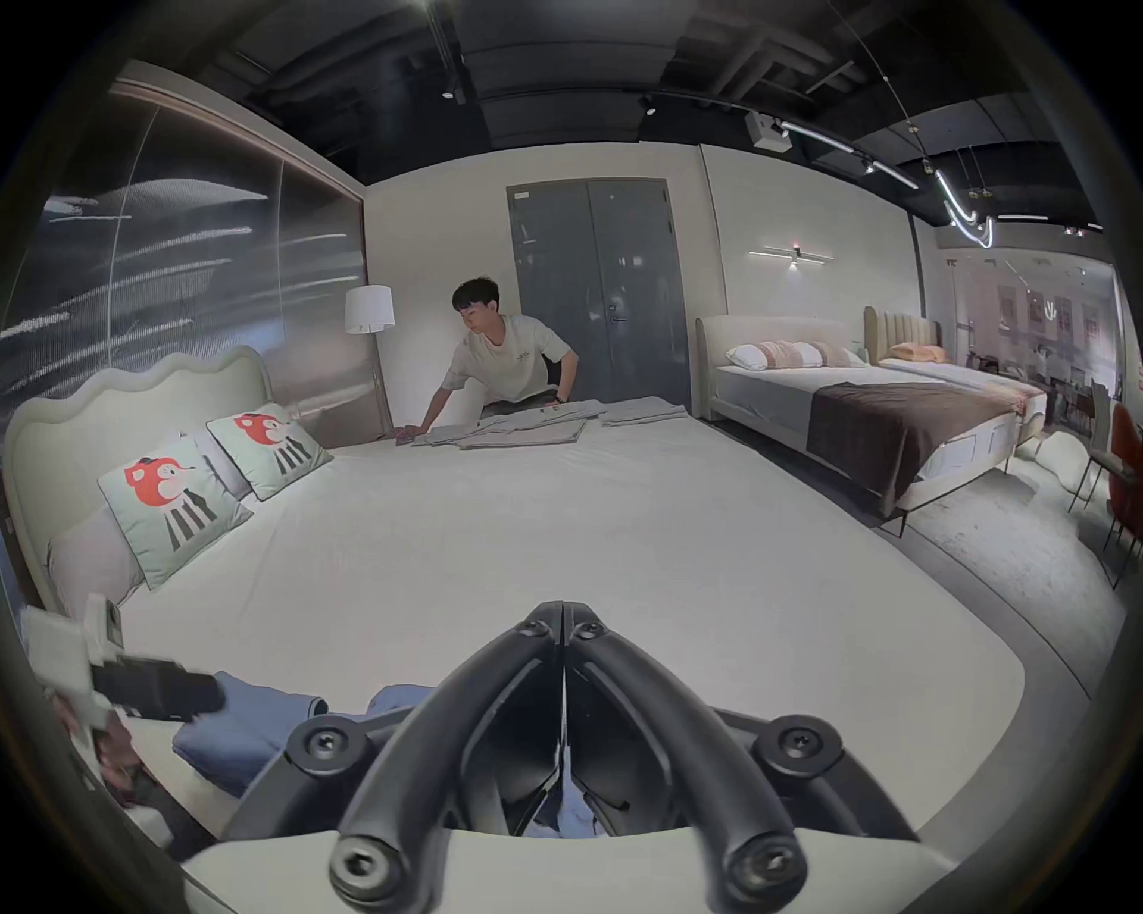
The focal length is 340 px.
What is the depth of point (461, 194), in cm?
231.6
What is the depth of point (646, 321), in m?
2.813
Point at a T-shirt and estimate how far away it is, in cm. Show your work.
Position in the image: (514, 372)
Edges: (461, 342), (547, 376)
Size in the image = sqrt((547 - 461)^2 + (376 - 342)^2) = 92 px
Actual size ≈ 46.5 cm
Depth = focal length * actual size / size in the image = 340 * 46.5 / 92 = 171.8 cm
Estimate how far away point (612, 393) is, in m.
3.007
